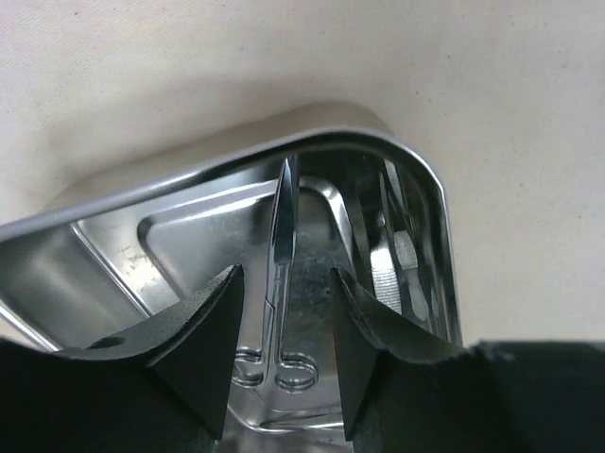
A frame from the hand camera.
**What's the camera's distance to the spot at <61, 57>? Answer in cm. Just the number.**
12.4

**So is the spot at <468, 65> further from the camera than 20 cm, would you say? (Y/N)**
N

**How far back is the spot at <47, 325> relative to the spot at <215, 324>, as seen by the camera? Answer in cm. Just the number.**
5.3

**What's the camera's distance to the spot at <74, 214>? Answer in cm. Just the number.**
10.8

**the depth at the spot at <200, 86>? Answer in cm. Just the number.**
12.8

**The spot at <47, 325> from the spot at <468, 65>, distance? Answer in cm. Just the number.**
18.8

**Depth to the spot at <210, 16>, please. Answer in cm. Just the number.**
11.4

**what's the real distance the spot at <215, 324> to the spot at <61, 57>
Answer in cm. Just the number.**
10.5

